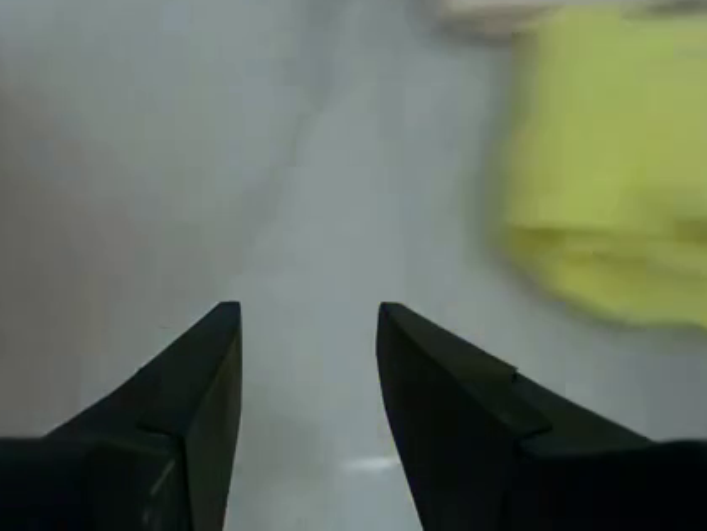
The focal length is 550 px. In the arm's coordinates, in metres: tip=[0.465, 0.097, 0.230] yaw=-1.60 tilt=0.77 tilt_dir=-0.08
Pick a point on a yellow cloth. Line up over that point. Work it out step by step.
Yellow cloth: pixel (657, 213)
Spot straight below the gripper: (273, 422)
Gap right in the image ≈ 0.210 m
Gap up in the image ≈ 0.105 m
Image right, in the arm's axes = (cos(yaw), sin(yaw)) = (cos(-1.60), sin(-1.60)) = (-0.029, -1.000)
Image up, in the arm's axes = (-sin(yaw), cos(yaw)) = (1.000, -0.029)
Move = gap right × image right + gap up × image up = 0.210 × (-0.029, -1.000) + 0.105 × (1.000, -0.029) = (0.099, -0.213) m
Goal = tip + move = (0.465, 0.097) + (0.099, -0.213) = (0.564, -0.116) m
Length of the move = √(0.099² + (-0.213)²) = 0.235 m
Lined up before the move (within 0.02 m)? 0.235 ≥ 0.02, so no
